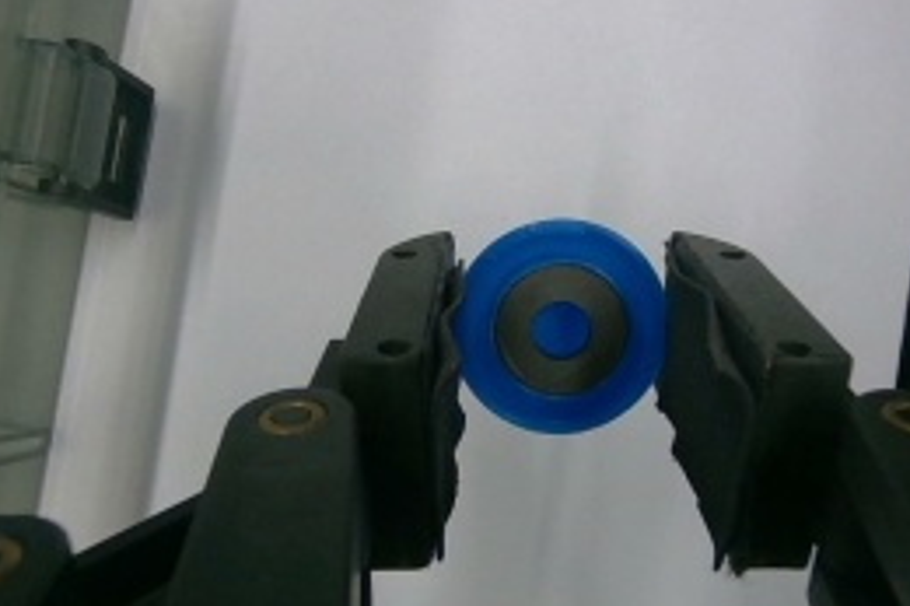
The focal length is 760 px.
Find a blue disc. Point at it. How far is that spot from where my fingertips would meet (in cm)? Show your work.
Where the fingertips would meet: pixel (544, 296), depth ≈ 10.8 cm
Blue disc: pixel (558, 324), depth ≈ 9.5 cm
Forward = object depth − fingertip depth = 9.5 − 10.8 = -1.3 cm
Right of the fingertips ≈ 0.1 cm
Down from the fingertips ≈ 0.4 cm
Straight-line distance = √(forward² + right² + down²) = √((-1.3)² + 0.1² + 0.4²) = 1.4 cm
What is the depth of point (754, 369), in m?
0.078
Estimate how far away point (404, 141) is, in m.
0.154
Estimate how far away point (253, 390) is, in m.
0.152
